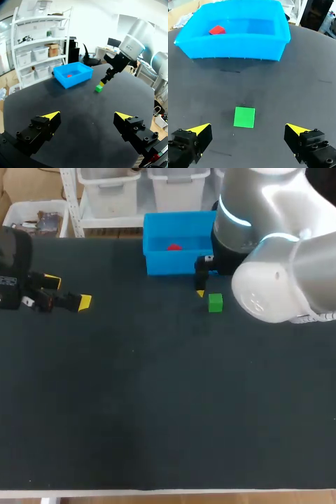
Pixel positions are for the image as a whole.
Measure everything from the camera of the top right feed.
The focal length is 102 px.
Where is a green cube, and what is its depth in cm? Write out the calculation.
Position in the image: (244, 117)
Endpoints: (234, 116), (254, 118)
Size in the image = sqrt((254 - 234)^2 + (118 - 116)^2) = 20 px
Real size: about 2.9 cm
Depth = focal length * real size / size in the image = 102 * 2.9 / 20 = 14.8 cm
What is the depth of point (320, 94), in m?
0.17
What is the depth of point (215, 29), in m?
0.19
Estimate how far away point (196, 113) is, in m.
0.17
